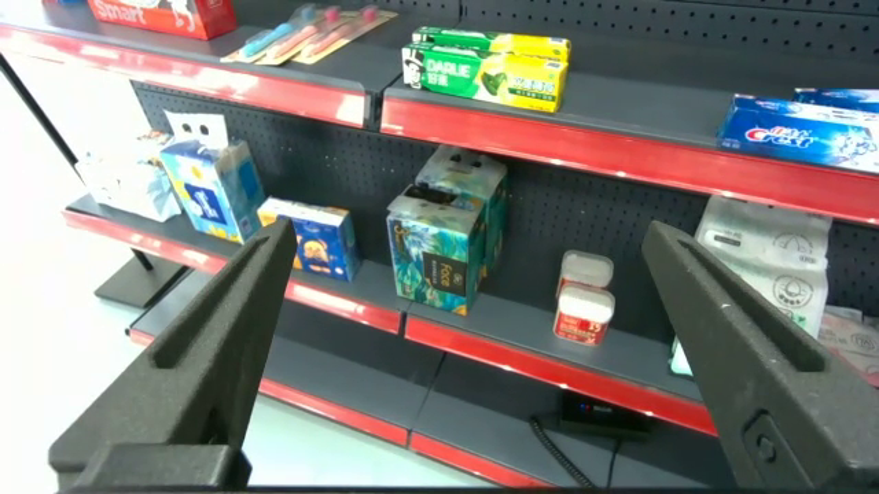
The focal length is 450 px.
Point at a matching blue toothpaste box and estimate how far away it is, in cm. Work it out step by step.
Position in the image: (779, 129)
Opposite edges: (797, 159), (805, 105)
Size in the image = √((805 − 797)² + (159 − 105)²) = 55 px
Real size ≈ 4.7 cm
Depth = focal length × real size / size in the image = 450 × 4.7 / 55 = 38.5 cm
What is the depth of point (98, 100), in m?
1.47
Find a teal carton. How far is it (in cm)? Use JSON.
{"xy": [459, 172], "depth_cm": 73.7}
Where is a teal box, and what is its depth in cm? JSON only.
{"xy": [434, 218], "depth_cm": 65.3}
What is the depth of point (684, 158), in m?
0.43
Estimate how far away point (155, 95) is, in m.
1.00
